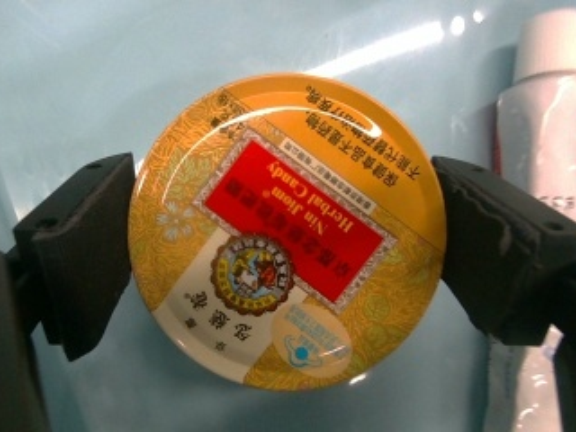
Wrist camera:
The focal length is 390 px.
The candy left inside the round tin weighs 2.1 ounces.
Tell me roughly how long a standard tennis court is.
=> A standard tennis court is about 23.8 metres (78 feet) long.
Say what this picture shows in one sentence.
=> A round, mostly gold tin of Nin Jiom Herbal Candy sits between two dark gripper fingers, with a white-capped tube partly visible on the right.
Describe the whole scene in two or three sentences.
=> A round gold tin with a red label and Chinese writing is positioned between the black fingers of a gripper. Beneath it is a shiny pale blue surface with bright reflections. A white-capped tube with red markings is partly visible at the right.
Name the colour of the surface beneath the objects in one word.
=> Blue
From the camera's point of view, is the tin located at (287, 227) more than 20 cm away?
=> no
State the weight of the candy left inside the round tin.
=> The candy left inside the tin weighs 2.1 ounces.
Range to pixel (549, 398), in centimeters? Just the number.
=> 10.0
